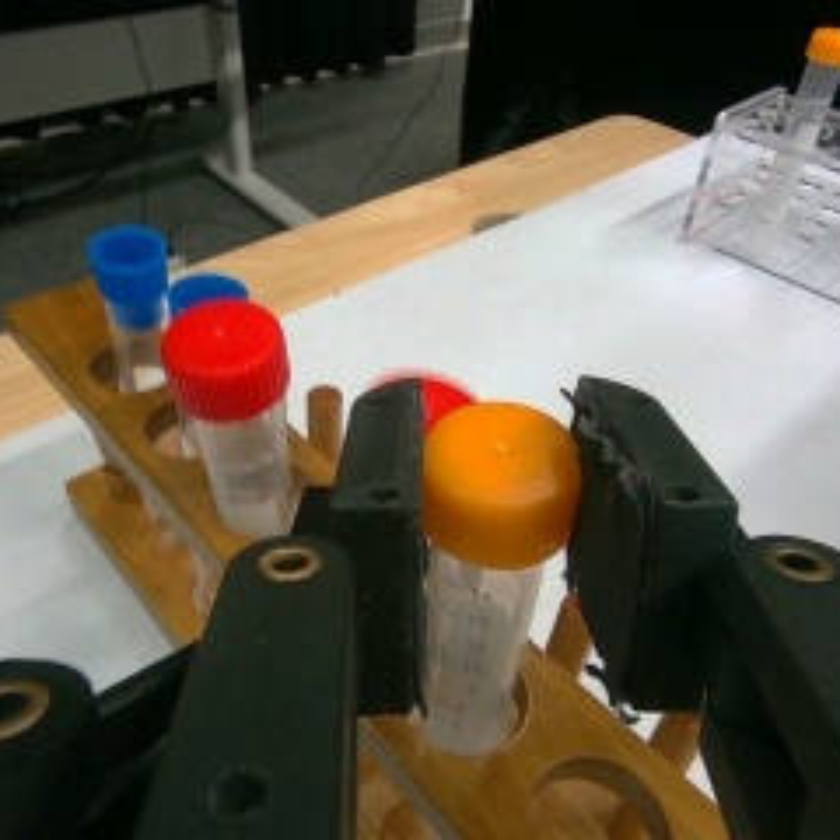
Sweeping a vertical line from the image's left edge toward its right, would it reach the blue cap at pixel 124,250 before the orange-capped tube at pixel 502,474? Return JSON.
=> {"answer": "yes"}
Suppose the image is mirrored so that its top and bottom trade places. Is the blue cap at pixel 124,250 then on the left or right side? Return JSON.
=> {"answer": "left"}
